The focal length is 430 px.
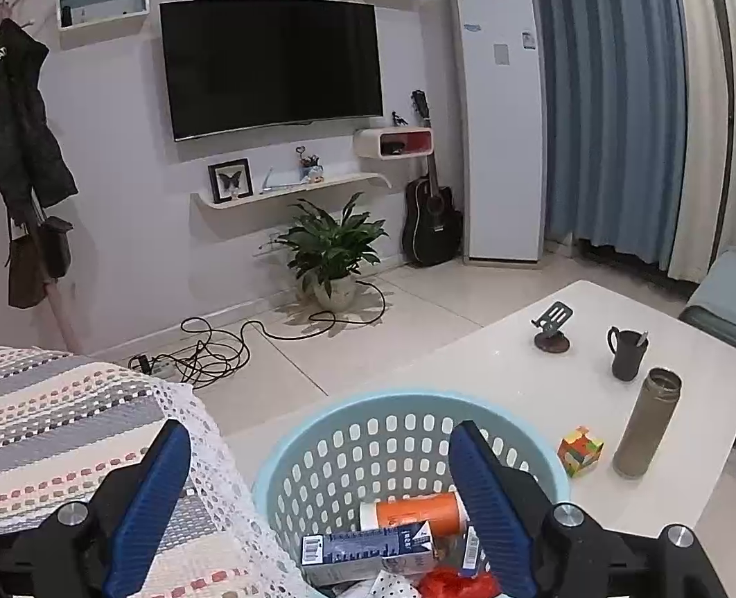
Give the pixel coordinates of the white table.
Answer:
(692, 370)

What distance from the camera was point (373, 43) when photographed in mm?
1977

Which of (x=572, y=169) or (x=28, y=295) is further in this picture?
(x=572, y=169)

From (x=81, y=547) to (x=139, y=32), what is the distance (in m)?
1.983

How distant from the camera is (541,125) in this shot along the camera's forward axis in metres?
2.149

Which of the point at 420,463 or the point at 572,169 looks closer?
the point at 420,463

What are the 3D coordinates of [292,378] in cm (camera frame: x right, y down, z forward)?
(-28.5, 30.4, 159.5)

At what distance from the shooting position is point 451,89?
2466mm

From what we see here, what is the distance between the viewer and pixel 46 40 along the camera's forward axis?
112.0 centimetres

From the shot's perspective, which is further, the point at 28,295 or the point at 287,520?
the point at 28,295

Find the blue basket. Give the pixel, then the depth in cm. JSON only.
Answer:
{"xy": [295, 482], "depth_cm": 38.4}

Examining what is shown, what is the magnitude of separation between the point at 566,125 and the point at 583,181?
36.9 centimetres

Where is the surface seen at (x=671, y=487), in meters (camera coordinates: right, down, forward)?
(0.541, 0.311, 0.549)

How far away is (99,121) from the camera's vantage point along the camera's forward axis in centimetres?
139.7

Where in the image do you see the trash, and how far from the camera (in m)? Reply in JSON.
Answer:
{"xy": [386, 556], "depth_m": 0.361}

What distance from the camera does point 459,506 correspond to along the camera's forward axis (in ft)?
1.367

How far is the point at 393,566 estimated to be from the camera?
14.53 inches

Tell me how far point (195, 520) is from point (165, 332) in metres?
1.839

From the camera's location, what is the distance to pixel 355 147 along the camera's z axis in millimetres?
2187

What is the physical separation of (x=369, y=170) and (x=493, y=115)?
788 mm
